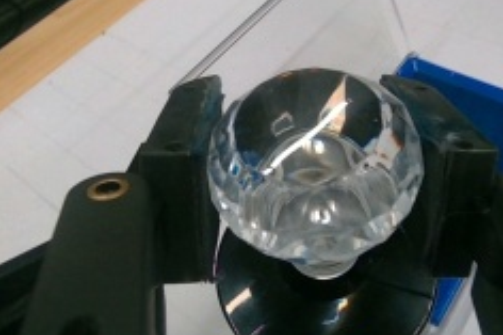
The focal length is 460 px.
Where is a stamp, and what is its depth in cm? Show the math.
Pixel: (314, 169)
Endpoints: (250, 244), (381, 86)
Span in the image = sqrt((381 - 250)^2 + (244 - 86)^2) = 205 px
True span ≈ 4.2 cm
Distance from the camera = focal length * true span / span in the image = 460 * 4.2 / 205 = 9.4 cm
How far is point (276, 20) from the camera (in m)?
0.204
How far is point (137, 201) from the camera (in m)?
0.075
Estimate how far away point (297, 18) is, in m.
0.215
